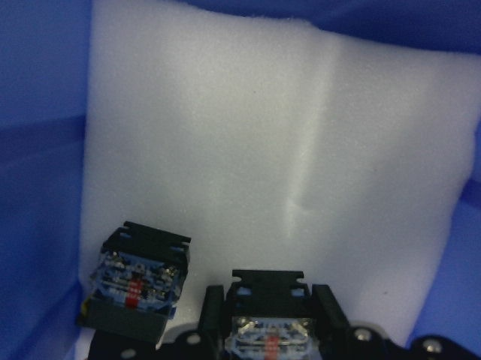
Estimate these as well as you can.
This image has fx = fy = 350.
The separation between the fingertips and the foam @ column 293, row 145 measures seven centimetres.
